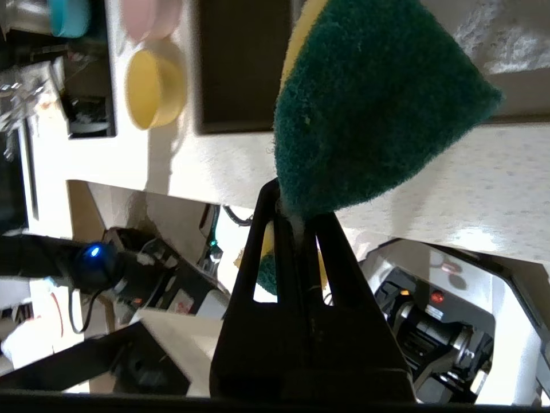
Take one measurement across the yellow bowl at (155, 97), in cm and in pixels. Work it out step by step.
Physical size ~ 11.6 cm
Endpoints: (152, 52), (158, 126)
Size in pixels = sqrt((158 - 152)**2 + (126 - 52)**2) = 74 px
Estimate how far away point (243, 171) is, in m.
0.499
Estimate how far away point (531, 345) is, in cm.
80.2
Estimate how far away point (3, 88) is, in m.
1.110
